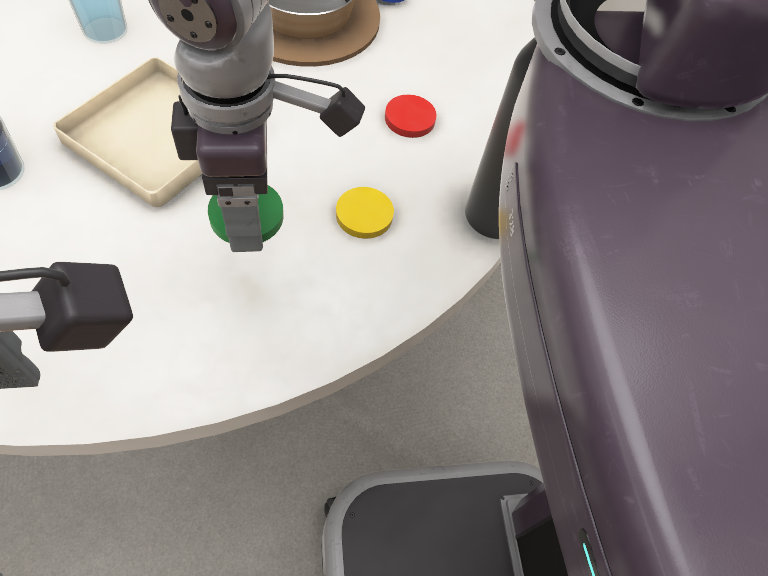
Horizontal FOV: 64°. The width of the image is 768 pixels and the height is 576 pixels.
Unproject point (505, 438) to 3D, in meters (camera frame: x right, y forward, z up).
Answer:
(0.274, 1.385, -0.339)

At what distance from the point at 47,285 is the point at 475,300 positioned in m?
1.402

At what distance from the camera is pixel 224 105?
438 millimetres

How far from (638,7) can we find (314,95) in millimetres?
1674

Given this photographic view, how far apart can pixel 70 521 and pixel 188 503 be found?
0.737 ft

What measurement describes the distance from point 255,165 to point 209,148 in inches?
1.38

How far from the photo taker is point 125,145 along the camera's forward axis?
765mm

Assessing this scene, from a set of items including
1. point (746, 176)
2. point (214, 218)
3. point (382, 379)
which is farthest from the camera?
point (382, 379)

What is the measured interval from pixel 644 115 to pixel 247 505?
1.172 m

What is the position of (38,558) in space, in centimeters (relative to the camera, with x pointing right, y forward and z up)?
(-65.9, 117.2, -51.6)

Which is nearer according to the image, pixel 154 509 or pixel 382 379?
pixel 154 509

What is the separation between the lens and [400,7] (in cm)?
96.8

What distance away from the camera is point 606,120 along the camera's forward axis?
286 mm

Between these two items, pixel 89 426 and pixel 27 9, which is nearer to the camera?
pixel 89 426

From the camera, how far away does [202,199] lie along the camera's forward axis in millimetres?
739

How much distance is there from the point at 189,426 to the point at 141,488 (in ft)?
2.522

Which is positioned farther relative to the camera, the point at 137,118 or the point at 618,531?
the point at 137,118

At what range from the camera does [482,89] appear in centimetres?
88.9

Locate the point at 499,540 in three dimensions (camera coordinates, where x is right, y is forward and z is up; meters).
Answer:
(0.199, 1.060, -0.435)

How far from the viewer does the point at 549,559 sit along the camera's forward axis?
2.969ft

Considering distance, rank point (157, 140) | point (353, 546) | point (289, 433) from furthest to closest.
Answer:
1. point (289, 433)
2. point (353, 546)
3. point (157, 140)

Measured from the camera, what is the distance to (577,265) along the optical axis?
0.244m

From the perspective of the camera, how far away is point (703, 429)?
211 mm
